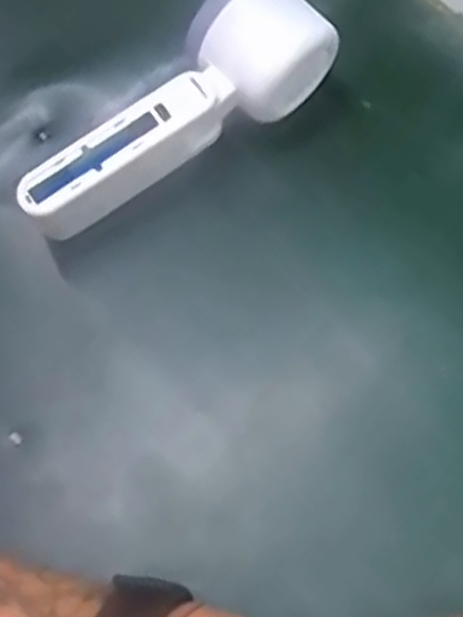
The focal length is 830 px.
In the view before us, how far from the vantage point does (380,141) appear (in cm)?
40.6

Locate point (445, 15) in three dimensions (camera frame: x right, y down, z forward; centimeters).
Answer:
(11.4, -15.7, 43.2)

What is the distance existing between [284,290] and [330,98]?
0.109 metres

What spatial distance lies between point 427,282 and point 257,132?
111 millimetres

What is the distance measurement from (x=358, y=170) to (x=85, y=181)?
0.132m

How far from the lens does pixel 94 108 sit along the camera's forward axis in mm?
429

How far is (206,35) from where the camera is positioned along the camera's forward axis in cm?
38.2

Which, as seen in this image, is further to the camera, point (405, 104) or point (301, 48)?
point (405, 104)

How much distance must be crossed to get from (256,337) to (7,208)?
134mm

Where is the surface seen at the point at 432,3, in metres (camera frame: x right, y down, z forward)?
(0.108, -0.164, 0.434)

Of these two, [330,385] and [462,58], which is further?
[462,58]

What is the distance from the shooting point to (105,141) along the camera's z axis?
1.210ft

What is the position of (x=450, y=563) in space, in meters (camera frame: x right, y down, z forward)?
(0.089, 0.104, 0.339)

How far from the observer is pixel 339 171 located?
15.76 inches

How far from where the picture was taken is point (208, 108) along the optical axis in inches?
14.77

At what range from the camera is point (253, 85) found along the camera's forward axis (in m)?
0.382

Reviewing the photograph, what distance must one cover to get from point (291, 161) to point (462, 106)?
0.303 feet

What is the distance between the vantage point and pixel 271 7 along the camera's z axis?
36.9cm

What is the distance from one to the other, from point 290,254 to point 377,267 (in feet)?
0.134

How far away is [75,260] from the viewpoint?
39.8 cm
